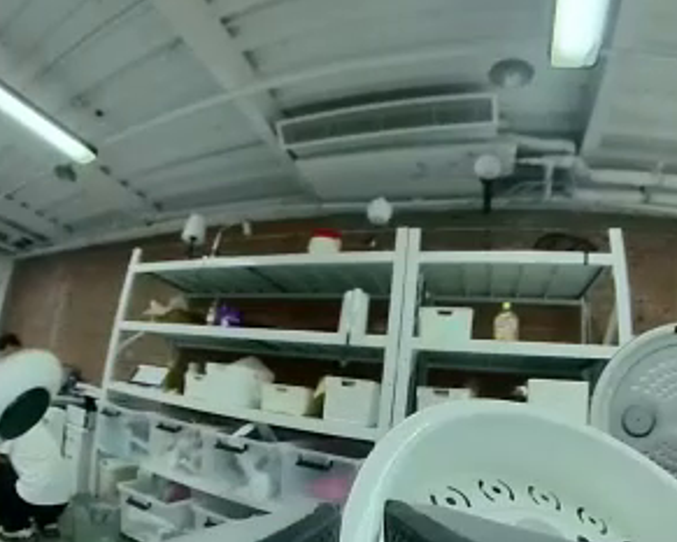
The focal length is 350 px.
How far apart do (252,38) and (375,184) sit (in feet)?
3.728

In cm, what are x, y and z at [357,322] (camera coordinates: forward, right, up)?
(169.7, 9.1, -24.8)

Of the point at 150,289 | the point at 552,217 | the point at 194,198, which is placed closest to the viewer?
the point at 552,217

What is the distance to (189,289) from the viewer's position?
2.623 meters

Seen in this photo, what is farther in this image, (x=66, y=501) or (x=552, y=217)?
(x=552, y=217)

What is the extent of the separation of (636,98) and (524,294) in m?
1.323

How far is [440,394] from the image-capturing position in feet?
4.865

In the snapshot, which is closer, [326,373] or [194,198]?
[326,373]

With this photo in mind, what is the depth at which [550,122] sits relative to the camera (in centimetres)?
191.4

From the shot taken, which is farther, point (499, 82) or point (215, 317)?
point (215, 317)

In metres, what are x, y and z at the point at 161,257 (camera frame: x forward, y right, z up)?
(3.193, -1.675, 0.166)

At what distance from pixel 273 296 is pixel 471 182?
1.538 metres

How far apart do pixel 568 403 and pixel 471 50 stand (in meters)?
1.568

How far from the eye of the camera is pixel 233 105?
222.6cm

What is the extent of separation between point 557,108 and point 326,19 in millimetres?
1353

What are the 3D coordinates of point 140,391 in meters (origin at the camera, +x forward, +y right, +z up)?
(1.941, -1.238, -0.715)

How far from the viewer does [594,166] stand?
6.915 ft

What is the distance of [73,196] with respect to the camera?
343.2 cm

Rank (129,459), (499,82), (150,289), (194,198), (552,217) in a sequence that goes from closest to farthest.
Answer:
(499,82)
(129,459)
(552,217)
(150,289)
(194,198)

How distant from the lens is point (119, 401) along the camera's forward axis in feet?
6.882

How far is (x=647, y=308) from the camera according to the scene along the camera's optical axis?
5.558 feet

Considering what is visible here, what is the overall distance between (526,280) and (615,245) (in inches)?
18.33

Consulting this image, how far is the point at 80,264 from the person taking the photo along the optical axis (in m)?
3.696
